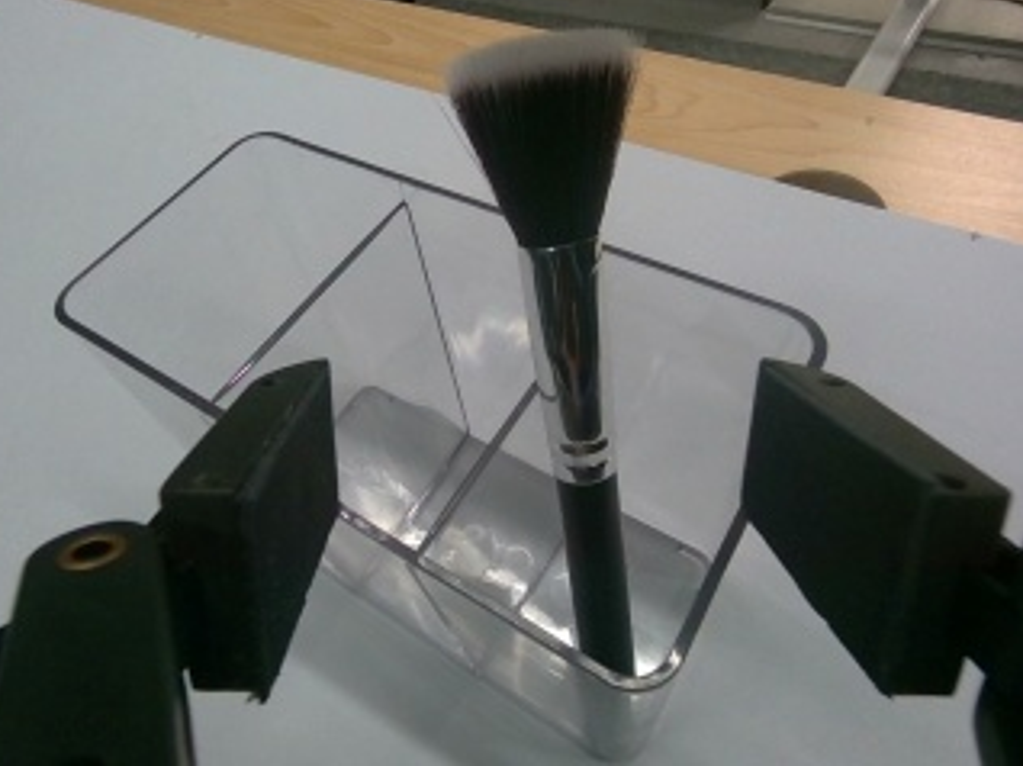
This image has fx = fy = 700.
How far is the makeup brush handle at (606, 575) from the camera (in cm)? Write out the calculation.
True size ≈ 1.2 cm
Edge pixels: (569, 580), (627, 573)
Apparent size = √((627 − 569)² + (580 − 573)²) = 58 px
Depth = focal length × true size ÷ apparent size = 700 × 1.2 ÷ 58 = 14.5 cm
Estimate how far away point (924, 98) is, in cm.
121.2
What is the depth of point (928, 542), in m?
0.065
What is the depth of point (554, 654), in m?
0.100
